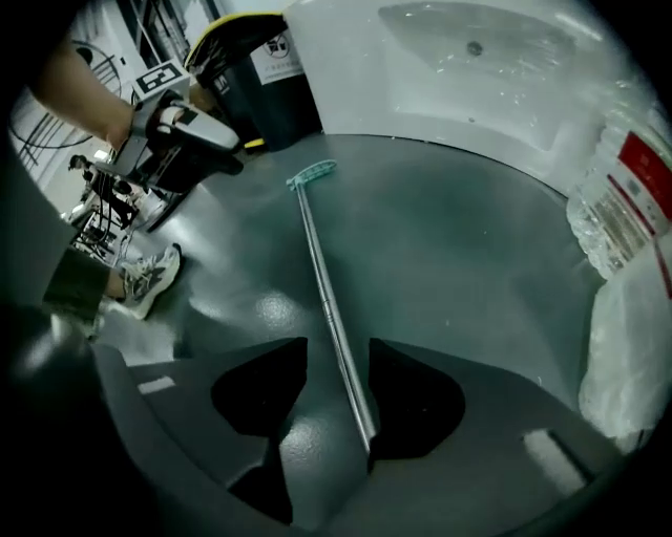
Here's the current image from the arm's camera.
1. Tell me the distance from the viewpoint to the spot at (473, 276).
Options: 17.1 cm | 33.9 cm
17.1 cm
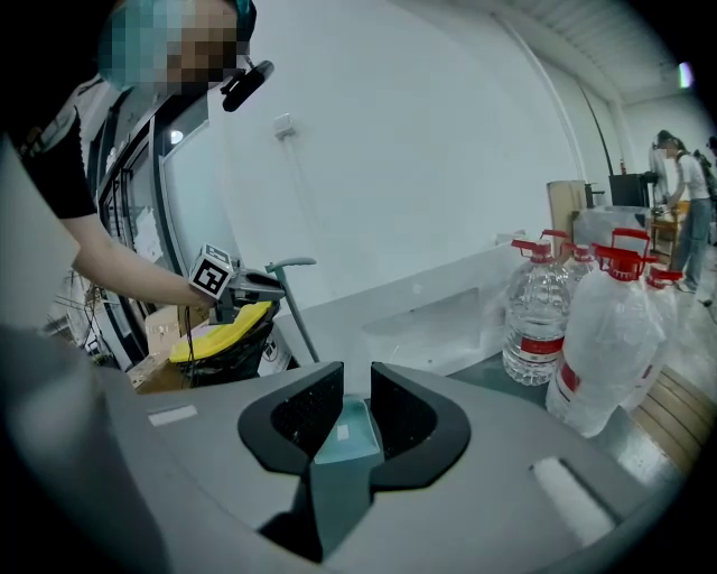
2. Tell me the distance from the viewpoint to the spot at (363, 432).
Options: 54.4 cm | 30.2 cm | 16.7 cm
54.4 cm
